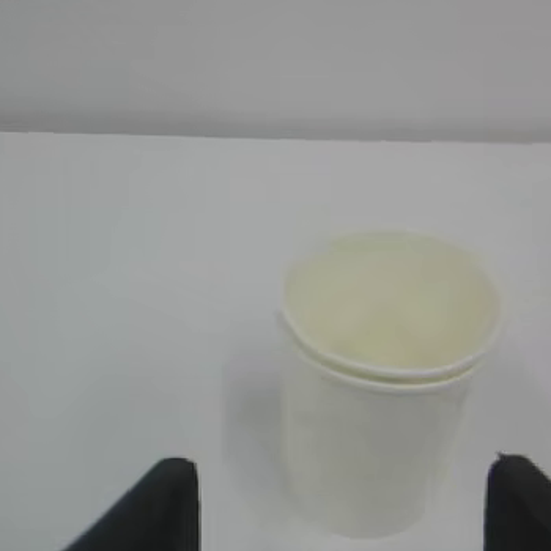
true width of the cup = 5.5cm.
length (the cup) = 10.0cm.
